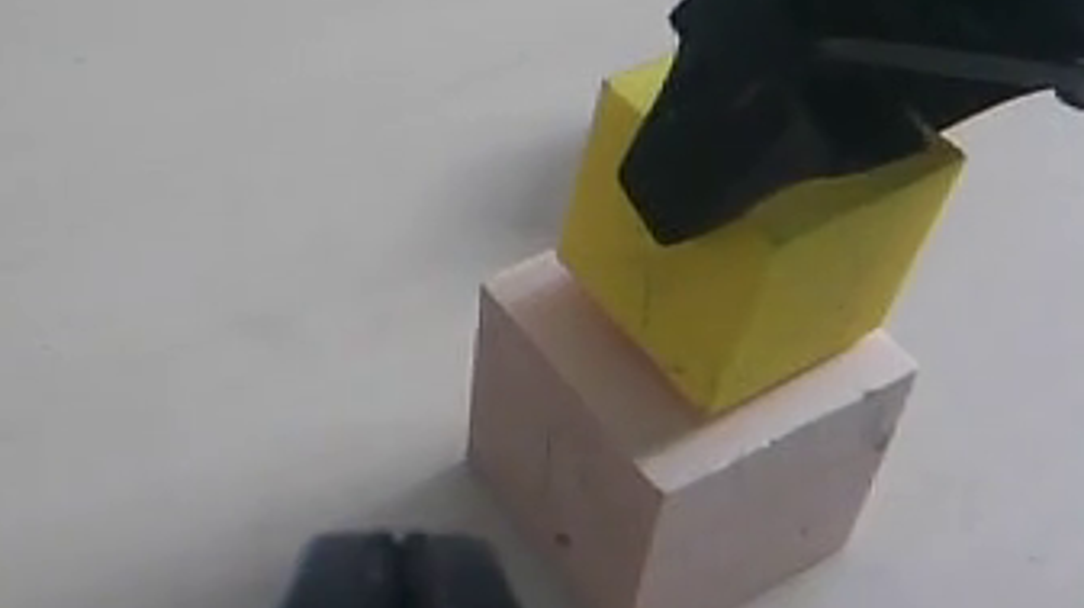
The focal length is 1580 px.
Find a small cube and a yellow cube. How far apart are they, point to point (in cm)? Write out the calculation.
Small cube: pixel (670, 513), depth ≈ 37.5 cm
Yellow cube: pixel (763, 300), depth ≈ 33.9 cm
Gap in the image plane ≈ 5.4 cm
Depth gap = 37.5 − 33.9 = 3.6 cm
Straight-line distance = √(gap in the image plane² + depth gap²) = √(5.4² + 3.6²) = 6.5 cm
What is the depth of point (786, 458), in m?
0.39
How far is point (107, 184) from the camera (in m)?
0.55
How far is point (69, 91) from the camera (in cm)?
57.9
